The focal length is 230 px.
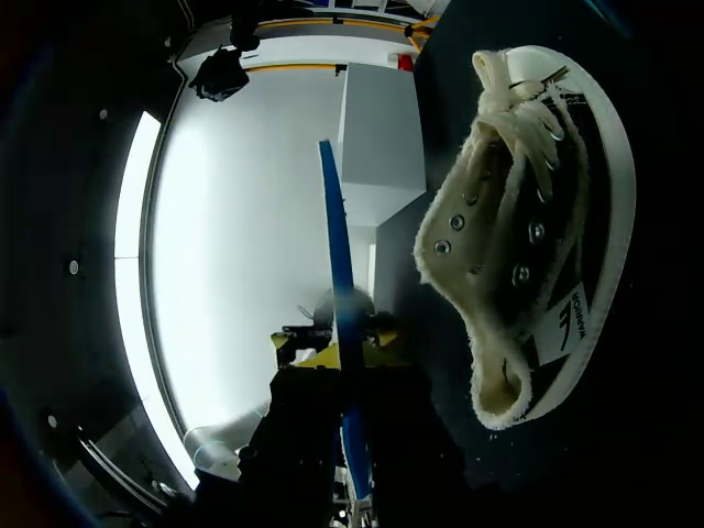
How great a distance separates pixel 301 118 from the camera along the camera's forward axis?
151.9 cm

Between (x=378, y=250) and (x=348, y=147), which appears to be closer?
(x=348, y=147)

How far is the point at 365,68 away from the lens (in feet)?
1.15

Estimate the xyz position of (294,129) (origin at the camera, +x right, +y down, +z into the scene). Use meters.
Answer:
(-0.451, -1.002, 1.523)

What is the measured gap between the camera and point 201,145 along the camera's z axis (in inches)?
57.64

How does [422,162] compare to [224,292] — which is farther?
[224,292]

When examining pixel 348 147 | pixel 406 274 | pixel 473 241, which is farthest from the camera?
pixel 406 274

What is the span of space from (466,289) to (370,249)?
150.3cm

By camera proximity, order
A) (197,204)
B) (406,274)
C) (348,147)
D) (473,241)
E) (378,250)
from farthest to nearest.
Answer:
1. (197,204)
2. (378,250)
3. (406,274)
4. (348,147)
5. (473,241)

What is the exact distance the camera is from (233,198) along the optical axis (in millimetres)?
1526

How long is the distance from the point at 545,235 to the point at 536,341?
46 mm

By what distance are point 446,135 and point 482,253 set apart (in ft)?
0.77

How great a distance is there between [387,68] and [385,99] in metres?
0.10

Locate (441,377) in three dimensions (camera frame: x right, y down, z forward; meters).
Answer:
(0.121, 0.161, 0.275)

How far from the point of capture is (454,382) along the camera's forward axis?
240mm

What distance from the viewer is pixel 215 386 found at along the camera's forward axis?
1.60m

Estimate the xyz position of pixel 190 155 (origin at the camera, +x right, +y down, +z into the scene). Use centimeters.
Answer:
(-137.8, -89.4, 146.1)

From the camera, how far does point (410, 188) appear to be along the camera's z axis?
0.36 m

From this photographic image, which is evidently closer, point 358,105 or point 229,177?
point 358,105

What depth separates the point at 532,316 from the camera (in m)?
0.07

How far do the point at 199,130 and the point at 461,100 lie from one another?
2.13 metres

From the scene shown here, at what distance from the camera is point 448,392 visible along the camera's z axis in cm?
25.1

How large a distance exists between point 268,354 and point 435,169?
5.695 feet
